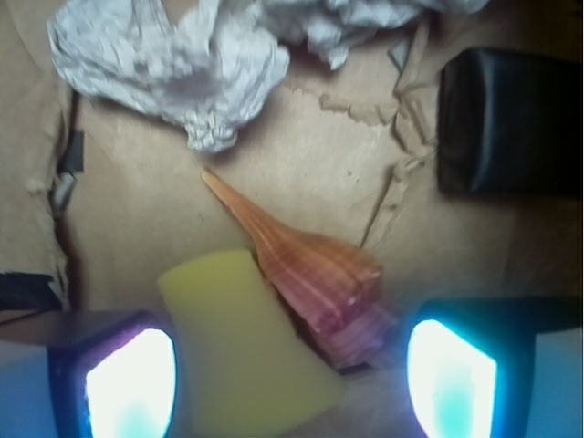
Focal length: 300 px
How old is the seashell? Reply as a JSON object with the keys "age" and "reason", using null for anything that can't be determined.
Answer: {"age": null, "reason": "The shell's age can't be told from a photo."}
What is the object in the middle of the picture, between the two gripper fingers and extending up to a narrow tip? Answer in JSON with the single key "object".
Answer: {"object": "seashell"}
How far does the camera sit from the crumpled white paper at (x=173, y=64)? Answer in a sentence.
Answer: The estimated depth of the crumpled white paper at (x=173, y=64) from the camera is 2.8 in.
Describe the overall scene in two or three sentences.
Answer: A pointed orange and pinkish seashell lies beside a yellow, sponge-like block on torn brown cardboard. Crumpled whitish paper is at the top and a dark, rounded-cornered object is at the upper right. Two brightly glowing gripper fingers reach in from the bottom corners.
